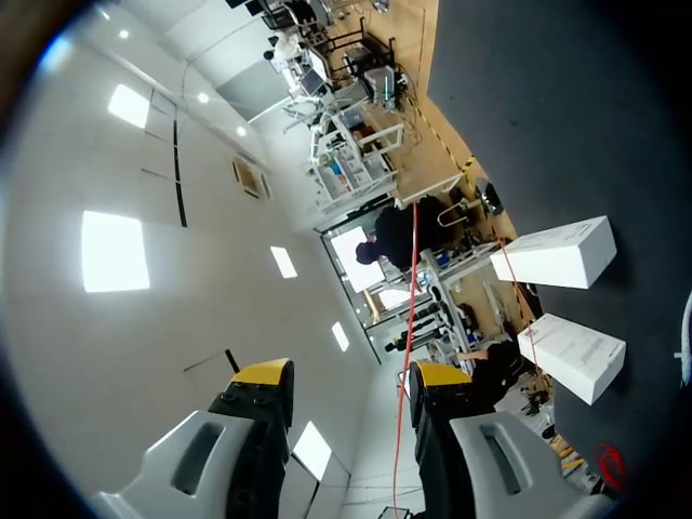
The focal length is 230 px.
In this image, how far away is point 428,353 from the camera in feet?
16.652

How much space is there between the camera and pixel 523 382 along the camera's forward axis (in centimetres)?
176.1

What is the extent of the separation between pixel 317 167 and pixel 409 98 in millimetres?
3042

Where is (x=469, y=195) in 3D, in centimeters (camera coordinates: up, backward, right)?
(69.2, -197.9, 117.2)

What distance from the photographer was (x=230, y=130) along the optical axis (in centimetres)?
352.4

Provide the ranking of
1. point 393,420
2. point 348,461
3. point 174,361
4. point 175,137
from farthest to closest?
point 393,420 > point 348,461 > point 175,137 > point 174,361

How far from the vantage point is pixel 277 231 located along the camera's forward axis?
4.117 meters

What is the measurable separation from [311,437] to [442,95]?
3.050 metres

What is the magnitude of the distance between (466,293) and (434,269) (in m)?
2.167

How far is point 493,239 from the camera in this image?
1918 mm

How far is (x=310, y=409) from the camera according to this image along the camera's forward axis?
2437 millimetres

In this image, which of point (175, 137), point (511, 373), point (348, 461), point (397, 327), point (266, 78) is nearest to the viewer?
point (511, 373)

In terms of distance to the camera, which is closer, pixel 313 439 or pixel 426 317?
pixel 313 439

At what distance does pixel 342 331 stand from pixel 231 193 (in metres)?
3.748

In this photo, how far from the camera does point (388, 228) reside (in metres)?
1.623

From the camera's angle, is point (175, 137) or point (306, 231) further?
point (306, 231)

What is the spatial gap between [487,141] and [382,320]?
19.700 ft

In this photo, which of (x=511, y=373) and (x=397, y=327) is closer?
(x=511, y=373)

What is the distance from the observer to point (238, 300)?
2.253 metres

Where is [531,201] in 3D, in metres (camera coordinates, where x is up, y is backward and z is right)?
(0.130, -0.348, 0.369)

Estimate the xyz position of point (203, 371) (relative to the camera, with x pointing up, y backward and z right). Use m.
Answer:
(-0.833, -1.362, -1.157)

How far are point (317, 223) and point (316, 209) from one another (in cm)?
31.5

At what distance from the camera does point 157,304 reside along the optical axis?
3.975ft
